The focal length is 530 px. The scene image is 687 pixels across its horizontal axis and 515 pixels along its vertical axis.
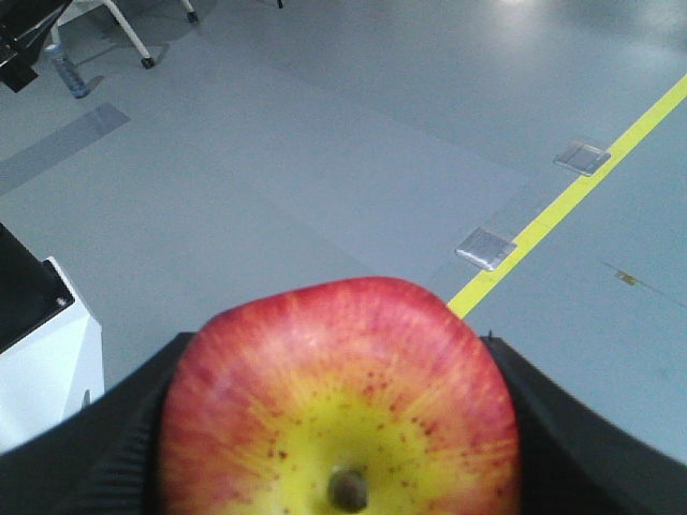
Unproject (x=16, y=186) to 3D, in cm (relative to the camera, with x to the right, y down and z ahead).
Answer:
(-130.4, -21.5, 212.9)

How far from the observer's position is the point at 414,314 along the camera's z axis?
0.099m

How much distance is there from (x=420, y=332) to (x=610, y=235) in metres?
1.468

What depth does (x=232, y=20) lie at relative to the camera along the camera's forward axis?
281.6cm

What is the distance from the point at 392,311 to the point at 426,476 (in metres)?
0.028

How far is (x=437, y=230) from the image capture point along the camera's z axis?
153.2 cm

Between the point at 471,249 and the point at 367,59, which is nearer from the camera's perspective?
the point at 471,249

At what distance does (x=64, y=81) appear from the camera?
2497 mm

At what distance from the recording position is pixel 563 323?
4.105 feet

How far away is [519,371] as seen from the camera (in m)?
0.101

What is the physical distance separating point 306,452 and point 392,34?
2498mm

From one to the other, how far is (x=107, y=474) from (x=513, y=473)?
0.063m

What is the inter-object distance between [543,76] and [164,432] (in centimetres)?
209.2

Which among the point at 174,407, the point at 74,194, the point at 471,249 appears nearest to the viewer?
the point at 174,407

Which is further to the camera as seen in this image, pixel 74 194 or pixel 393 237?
pixel 74 194

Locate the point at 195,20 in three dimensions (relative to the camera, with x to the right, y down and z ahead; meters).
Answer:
(-0.802, -1.192, 2.898)

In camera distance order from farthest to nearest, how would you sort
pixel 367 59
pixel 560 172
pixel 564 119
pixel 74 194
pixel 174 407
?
pixel 367 59 > pixel 74 194 > pixel 564 119 > pixel 560 172 > pixel 174 407

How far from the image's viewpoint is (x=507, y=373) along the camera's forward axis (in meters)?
0.100

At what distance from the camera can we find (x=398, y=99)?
6.643 feet

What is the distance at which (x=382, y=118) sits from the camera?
1.964 meters

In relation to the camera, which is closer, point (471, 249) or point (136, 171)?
point (471, 249)

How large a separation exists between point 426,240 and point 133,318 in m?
0.870

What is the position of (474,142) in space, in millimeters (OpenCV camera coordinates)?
(436, -326, 1765)
